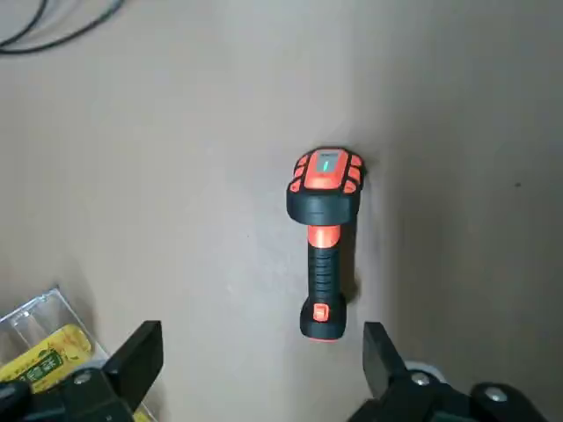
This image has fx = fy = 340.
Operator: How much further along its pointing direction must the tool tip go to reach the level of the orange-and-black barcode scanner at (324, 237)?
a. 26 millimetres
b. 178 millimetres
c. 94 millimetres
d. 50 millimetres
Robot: b. 178 millimetres
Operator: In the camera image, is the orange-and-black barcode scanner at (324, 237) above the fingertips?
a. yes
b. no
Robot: a. yes
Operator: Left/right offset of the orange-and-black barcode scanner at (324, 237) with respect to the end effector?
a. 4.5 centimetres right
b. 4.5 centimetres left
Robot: a. 4.5 centimetres right
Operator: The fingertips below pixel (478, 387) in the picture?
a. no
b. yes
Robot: a. no
